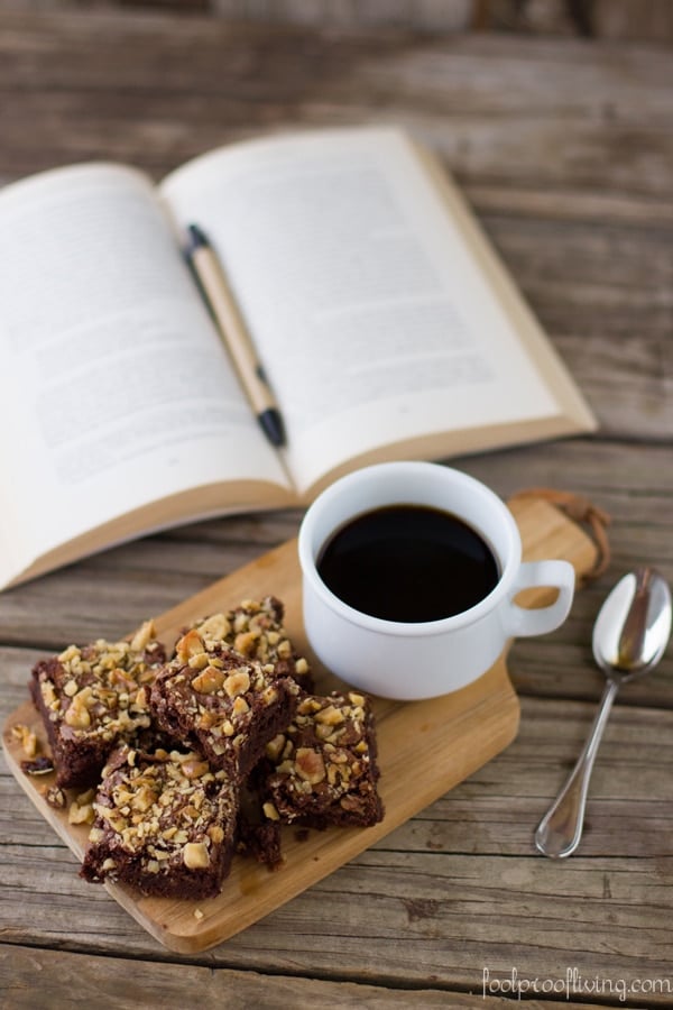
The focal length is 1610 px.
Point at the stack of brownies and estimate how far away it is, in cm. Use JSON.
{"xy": [203, 749], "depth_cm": 61.0}
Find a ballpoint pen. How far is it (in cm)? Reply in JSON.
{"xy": [234, 332], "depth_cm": 80.8}
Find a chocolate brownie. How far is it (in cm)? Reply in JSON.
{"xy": [94, 700], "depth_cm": 62.8}
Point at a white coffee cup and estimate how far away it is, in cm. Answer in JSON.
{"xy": [422, 641], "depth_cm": 61.9}
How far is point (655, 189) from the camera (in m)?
0.958
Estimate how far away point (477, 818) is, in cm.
65.8
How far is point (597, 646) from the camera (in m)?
0.705
